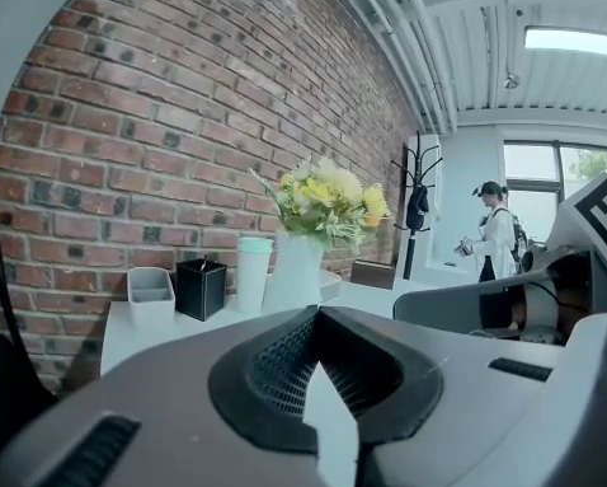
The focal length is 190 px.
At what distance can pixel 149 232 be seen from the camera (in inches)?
16.05

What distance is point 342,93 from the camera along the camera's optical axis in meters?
0.81

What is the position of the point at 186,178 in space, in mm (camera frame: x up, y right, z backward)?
(161, -311, -444)

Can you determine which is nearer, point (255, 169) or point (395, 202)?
point (255, 169)

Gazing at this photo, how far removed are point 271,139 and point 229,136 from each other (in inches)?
6.11

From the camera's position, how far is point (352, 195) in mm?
255

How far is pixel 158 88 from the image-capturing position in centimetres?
32.3

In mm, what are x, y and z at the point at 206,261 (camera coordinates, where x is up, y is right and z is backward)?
(-51, -258, -489)

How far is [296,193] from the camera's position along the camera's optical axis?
26.9cm

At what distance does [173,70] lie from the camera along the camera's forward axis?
0.33 metres

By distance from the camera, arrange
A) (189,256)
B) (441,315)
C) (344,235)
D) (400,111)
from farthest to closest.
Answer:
(400,111)
(189,256)
(344,235)
(441,315)

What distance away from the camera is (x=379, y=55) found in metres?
1.04

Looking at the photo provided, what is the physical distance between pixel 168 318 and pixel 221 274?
160 millimetres

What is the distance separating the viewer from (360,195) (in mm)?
256

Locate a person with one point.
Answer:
[495,233]

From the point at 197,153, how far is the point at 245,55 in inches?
14.92

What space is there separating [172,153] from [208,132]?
11.8 cm

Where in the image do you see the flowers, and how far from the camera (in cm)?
(325, 200), 25.1 cm

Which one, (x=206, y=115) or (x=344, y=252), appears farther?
(x=344, y=252)
